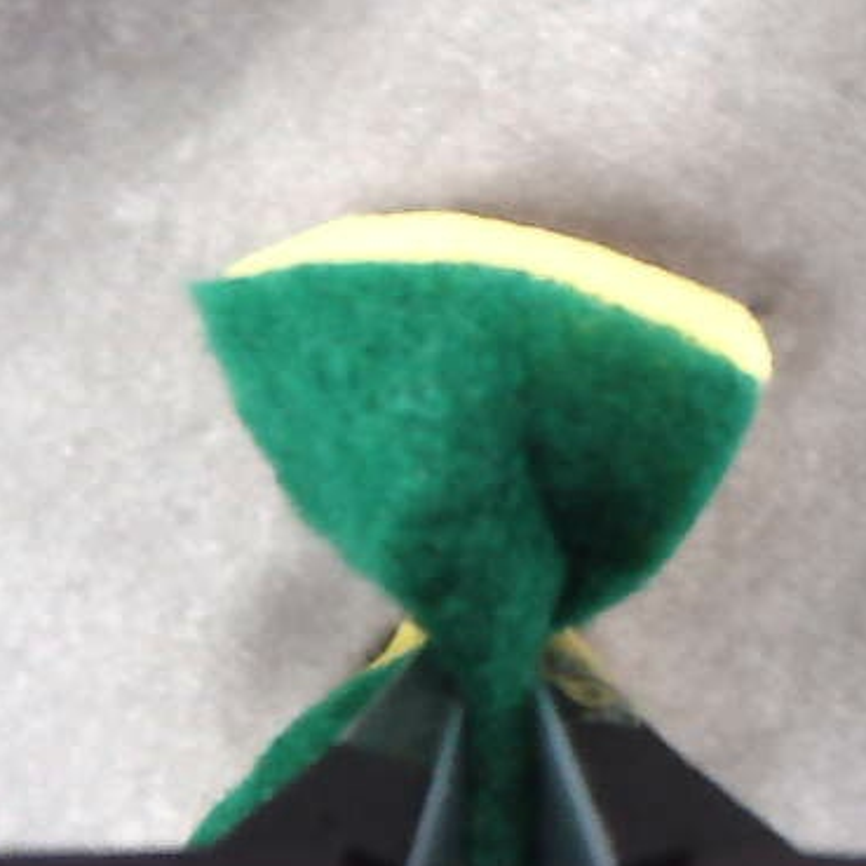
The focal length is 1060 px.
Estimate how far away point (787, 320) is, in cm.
13.7
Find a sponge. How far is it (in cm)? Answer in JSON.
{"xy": [503, 409], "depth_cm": 12.3}
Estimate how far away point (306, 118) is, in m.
0.142
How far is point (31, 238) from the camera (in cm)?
14.5
